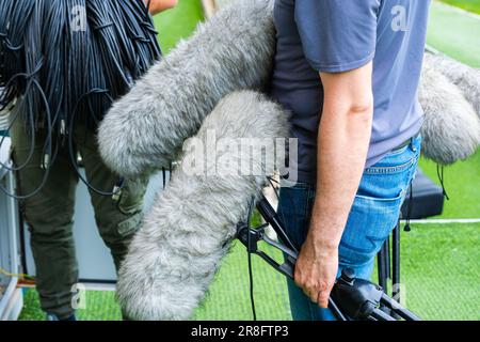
Depth reading at the black tripod at (344,289) (m)? Tell me briefly. Answer: Its depth is about 2.33 meters.
How long would the furry windscreen cover at (201,211) be if I held it up to a ruler (m)? Tell me briefly. Answer: That's around 0.57 meters.
Confirm or deny: the green trousers is wider than 0.16 meters. Answer: Yes
